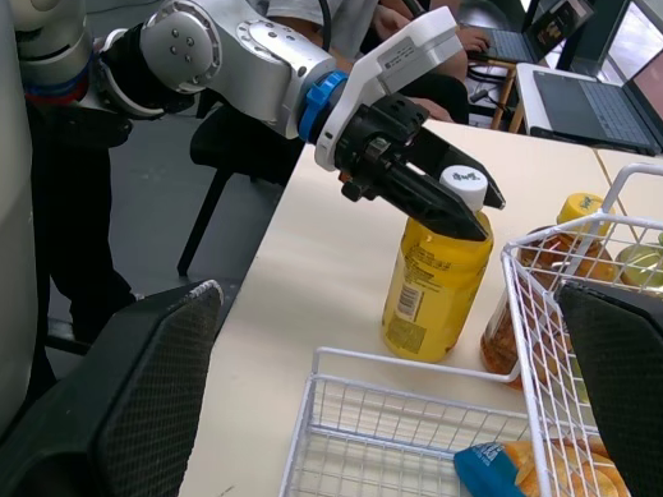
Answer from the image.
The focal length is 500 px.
the spot at (97,92) depth	15 inches
closer to camera (the spot at (611,276) vs the spot at (478,382))	the spot at (611,276)
distance from the spot at (266,237) to the spot at (8,7)	11 inches
the spot at (611,276) → the spot at (593,363) length	10 inches
closer one (the spot at (593,363), the spot at (8,7))	the spot at (593,363)
